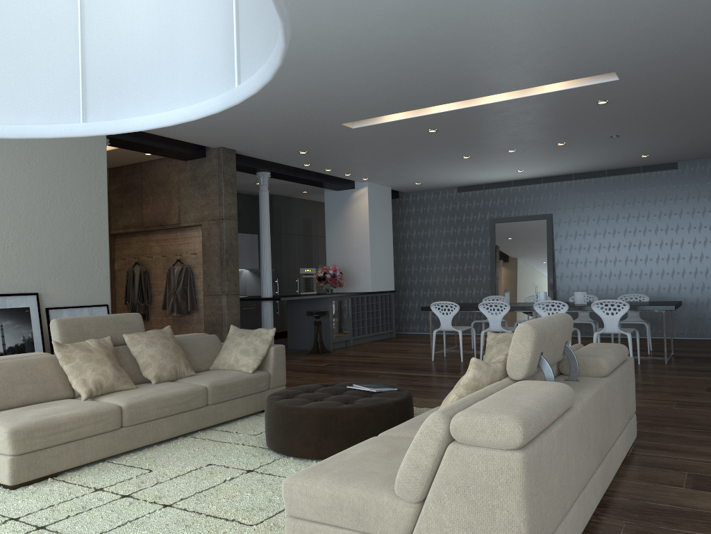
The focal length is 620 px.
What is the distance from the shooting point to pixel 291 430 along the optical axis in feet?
13.0

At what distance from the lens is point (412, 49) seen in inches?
195

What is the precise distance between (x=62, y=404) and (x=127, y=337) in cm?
87

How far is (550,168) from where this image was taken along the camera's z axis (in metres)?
10.7

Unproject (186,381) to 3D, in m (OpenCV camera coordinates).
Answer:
(-1.38, 0.93, 5.01)

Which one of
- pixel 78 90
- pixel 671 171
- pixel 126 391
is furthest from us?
pixel 671 171

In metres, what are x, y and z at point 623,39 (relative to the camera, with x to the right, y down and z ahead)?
(2.13, -1.80, 4.89)

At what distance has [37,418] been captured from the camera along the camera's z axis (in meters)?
3.73

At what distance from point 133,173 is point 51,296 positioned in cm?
350

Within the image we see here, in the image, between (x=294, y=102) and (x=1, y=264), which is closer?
(x=1, y=264)

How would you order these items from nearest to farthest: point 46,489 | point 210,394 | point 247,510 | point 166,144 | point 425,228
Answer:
point 247,510 < point 46,489 < point 210,394 < point 166,144 < point 425,228

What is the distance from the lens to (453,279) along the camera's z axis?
12.6m

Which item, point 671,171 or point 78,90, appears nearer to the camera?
point 78,90

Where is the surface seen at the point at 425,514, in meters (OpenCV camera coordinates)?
(0.24, 0.86, 2.15)

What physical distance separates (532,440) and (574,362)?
1255 mm

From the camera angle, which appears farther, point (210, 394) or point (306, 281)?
point (306, 281)

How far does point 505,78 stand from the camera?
5745 mm

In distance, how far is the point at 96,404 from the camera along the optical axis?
13.5ft

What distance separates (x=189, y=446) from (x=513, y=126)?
5414 mm

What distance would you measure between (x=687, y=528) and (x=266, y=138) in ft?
20.9

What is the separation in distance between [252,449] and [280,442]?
0.33 m

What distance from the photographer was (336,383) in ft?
15.9

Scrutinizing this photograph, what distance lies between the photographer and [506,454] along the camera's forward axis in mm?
2003
